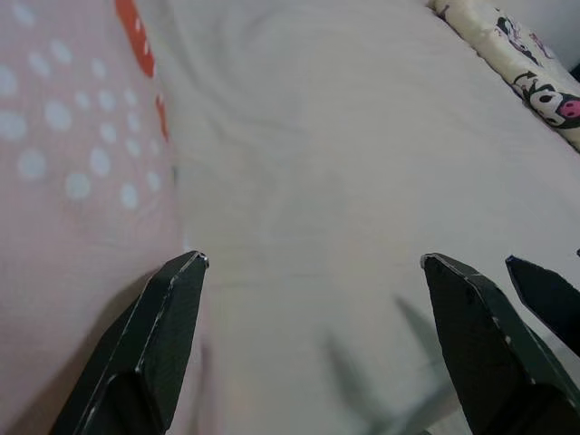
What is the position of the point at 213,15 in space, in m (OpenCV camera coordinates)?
(-0.077, -0.198, 0.359)

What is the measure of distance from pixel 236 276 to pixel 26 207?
0.151 meters

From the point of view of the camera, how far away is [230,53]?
1.113ft

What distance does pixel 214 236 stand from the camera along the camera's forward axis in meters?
0.234

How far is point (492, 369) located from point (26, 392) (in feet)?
0.315

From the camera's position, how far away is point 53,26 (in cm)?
9.9

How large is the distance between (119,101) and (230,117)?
177 mm

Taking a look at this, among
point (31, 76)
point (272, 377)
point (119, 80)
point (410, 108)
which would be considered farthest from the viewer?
point (410, 108)

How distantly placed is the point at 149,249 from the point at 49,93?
0.162ft

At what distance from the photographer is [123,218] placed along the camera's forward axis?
104 millimetres

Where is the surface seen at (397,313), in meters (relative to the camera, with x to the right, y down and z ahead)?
(0.073, 0.067, 0.252)

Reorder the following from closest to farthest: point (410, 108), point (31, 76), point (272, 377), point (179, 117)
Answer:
point (31, 76) < point (272, 377) < point (179, 117) < point (410, 108)

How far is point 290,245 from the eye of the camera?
0.250 meters

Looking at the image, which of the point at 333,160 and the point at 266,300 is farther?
the point at 333,160

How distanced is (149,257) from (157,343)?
4.5 centimetres

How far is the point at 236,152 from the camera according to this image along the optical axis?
0.278 meters

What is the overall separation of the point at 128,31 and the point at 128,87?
3.8cm

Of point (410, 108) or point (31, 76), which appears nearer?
point (31, 76)

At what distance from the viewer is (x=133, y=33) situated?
0.162m

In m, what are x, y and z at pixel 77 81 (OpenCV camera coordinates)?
(-0.060, -0.038, 0.102)

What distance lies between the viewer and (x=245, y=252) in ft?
0.769

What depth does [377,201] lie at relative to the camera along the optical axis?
311 millimetres

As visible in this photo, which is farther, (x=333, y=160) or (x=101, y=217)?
(x=333, y=160)
